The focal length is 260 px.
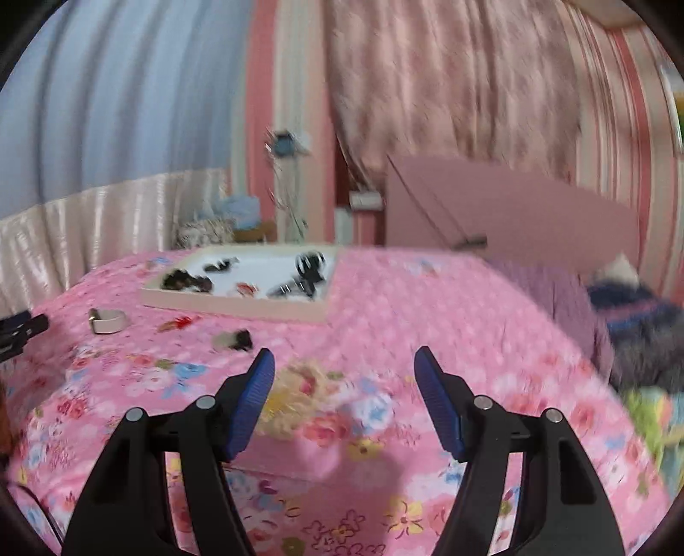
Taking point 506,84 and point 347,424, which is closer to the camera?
point 347,424

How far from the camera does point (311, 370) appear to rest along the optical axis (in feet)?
0.819

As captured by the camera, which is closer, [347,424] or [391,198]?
[347,424]

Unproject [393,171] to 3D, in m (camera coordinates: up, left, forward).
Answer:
(0.463, -0.215, 1.038)

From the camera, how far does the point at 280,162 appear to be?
1.133m

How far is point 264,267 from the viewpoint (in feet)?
1.656

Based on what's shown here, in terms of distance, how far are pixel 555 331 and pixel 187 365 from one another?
1.546 ft

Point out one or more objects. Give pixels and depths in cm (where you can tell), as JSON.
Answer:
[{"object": "tray", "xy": [239, 306], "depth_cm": 33.2}, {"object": "watch", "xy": [106, 321]}]

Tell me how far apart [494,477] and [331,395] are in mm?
189

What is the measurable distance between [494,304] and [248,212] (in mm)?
1108

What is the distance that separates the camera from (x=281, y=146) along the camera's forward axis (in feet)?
3.544

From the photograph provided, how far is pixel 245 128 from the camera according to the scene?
1071 millimetres

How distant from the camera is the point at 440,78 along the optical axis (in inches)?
33.46

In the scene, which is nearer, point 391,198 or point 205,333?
point 205,333

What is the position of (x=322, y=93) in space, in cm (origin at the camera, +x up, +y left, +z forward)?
(86.2, 9.1, 98.4)

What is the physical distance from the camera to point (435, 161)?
3.351 ft

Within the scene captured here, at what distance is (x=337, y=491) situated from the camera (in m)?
0.132

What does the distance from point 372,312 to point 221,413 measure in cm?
28.7
